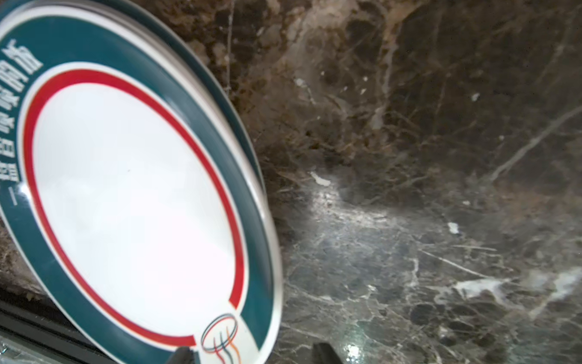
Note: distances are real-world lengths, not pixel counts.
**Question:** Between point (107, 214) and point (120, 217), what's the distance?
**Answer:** 0.008 m

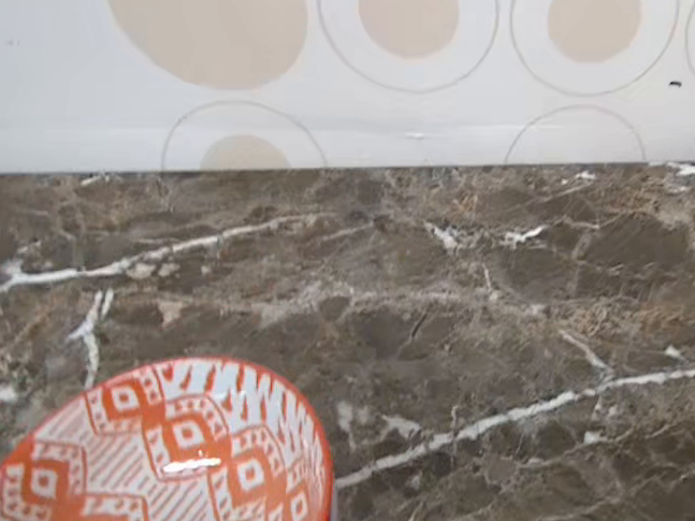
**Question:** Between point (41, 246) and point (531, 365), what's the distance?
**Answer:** 0.284 m

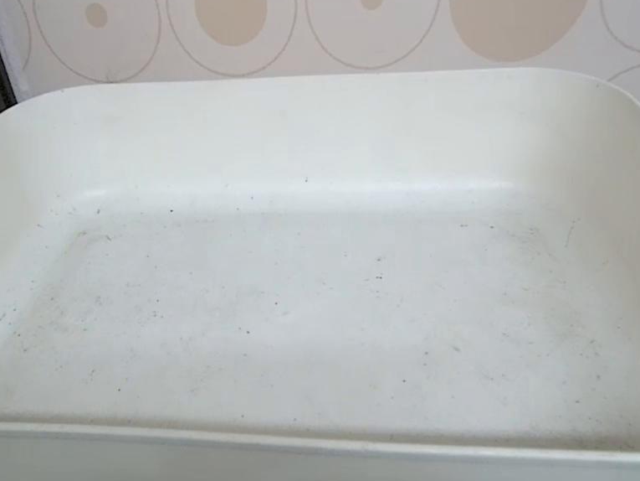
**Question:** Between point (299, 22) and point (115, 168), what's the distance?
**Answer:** 0.185 m

